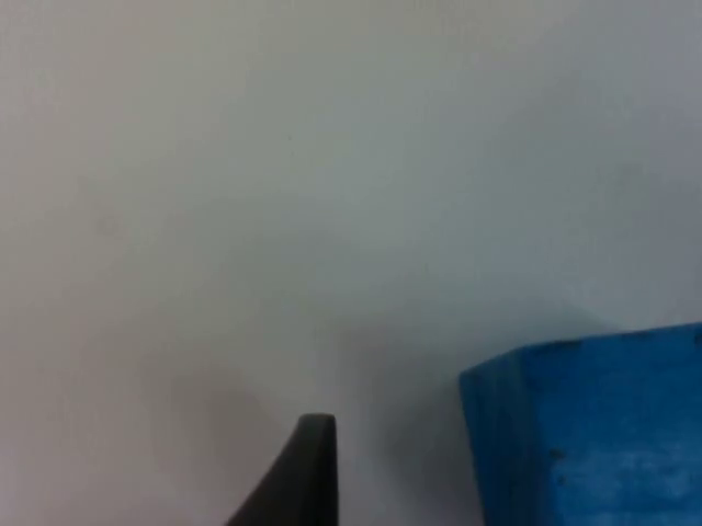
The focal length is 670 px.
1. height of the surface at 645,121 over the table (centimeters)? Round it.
0
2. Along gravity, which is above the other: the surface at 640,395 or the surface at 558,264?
surface at 640,395
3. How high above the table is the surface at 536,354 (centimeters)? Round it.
5
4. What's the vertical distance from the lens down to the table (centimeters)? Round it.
15
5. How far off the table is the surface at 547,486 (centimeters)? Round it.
5
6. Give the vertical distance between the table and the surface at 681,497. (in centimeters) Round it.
5
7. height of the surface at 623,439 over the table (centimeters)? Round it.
5
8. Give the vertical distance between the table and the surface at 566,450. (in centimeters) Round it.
5
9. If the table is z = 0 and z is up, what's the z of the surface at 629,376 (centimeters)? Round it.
5
